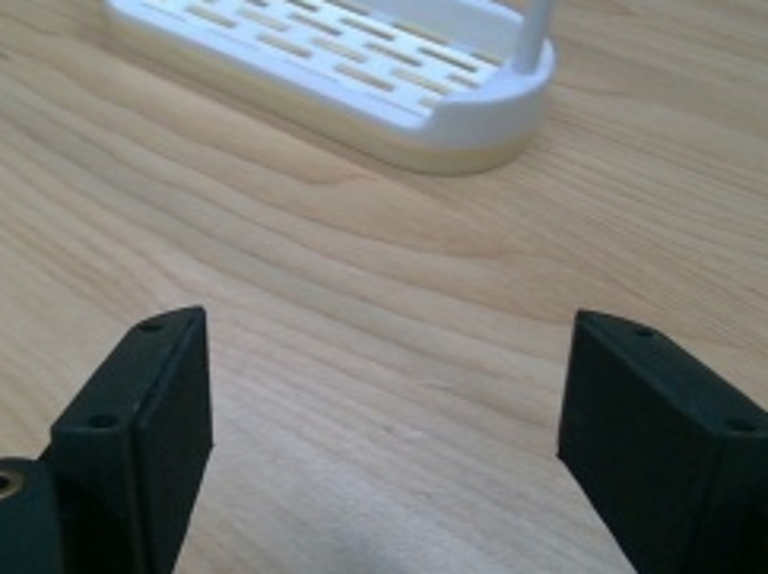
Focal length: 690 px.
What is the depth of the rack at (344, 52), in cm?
22.5
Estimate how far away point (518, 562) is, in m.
0.134
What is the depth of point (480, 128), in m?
0.197
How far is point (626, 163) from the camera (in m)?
0.215
